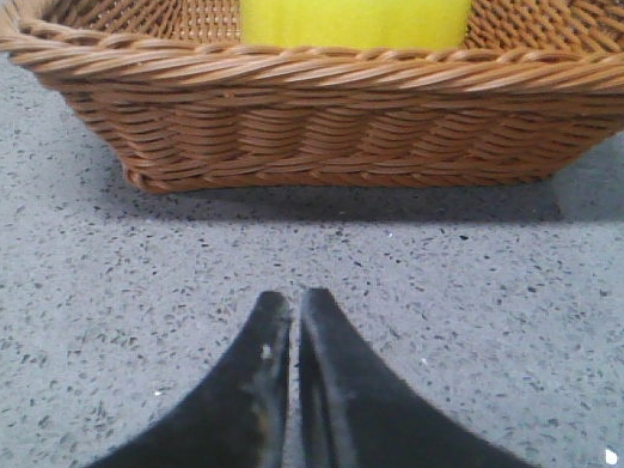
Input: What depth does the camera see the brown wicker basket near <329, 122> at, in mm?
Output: 193 millimetres or so.
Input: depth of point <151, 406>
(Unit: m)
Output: Around 0.156 metres.
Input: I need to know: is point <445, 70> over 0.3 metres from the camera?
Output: No
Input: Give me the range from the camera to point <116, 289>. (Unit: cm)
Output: It's about 18.7 centimetres away.
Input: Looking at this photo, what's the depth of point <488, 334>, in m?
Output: Point <488, 334> sits about 0.182 metres away.
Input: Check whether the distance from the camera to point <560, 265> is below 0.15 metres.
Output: No
